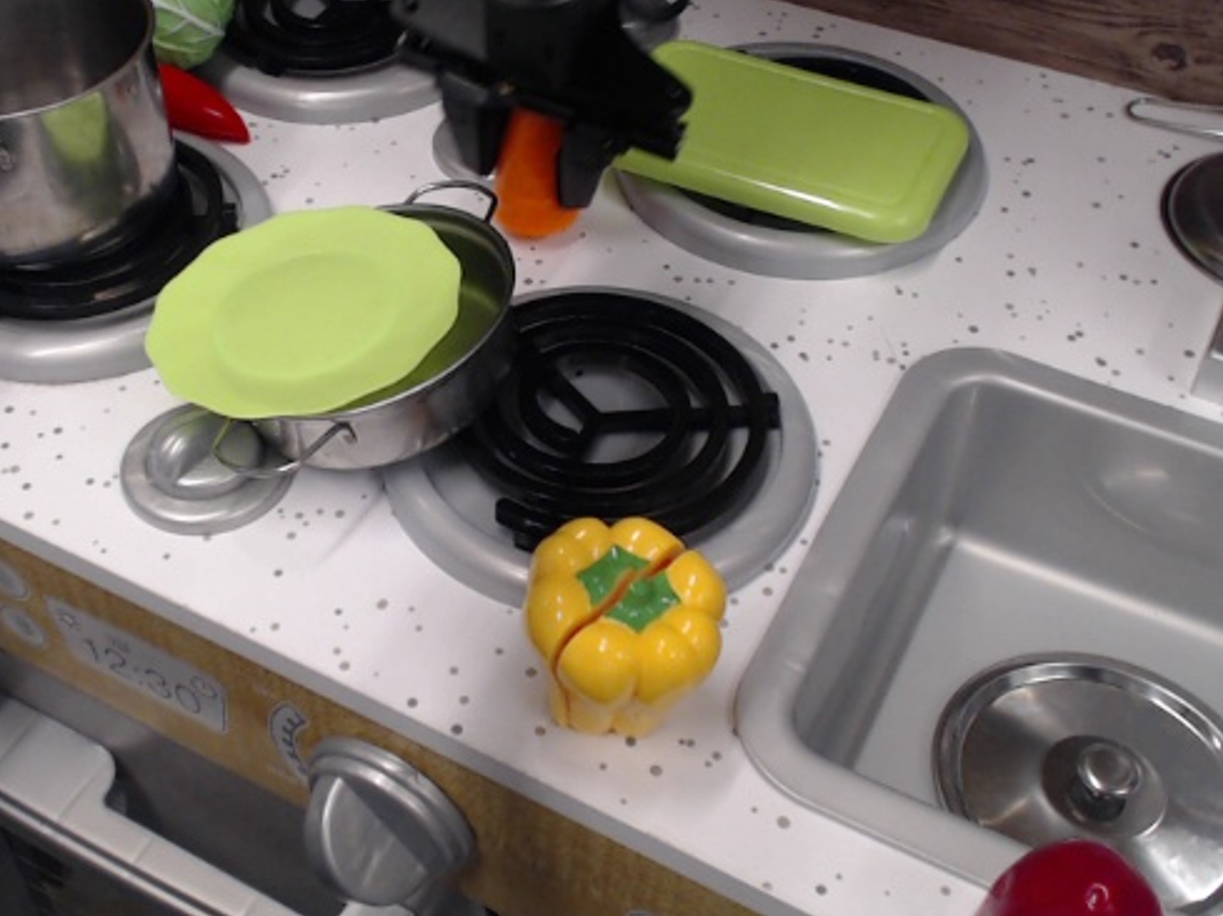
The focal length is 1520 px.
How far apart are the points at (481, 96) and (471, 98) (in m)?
0.004
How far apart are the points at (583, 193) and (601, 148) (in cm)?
2.8
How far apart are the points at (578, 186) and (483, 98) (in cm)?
4.4
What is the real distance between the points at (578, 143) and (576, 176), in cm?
1.8
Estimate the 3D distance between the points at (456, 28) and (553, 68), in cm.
3.8
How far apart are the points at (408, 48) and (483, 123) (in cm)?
3.5
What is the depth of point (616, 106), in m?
0.484
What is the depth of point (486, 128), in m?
0.518
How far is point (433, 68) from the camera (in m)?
0.509
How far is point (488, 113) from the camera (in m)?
0.514
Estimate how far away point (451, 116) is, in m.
0.510
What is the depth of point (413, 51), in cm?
50.5
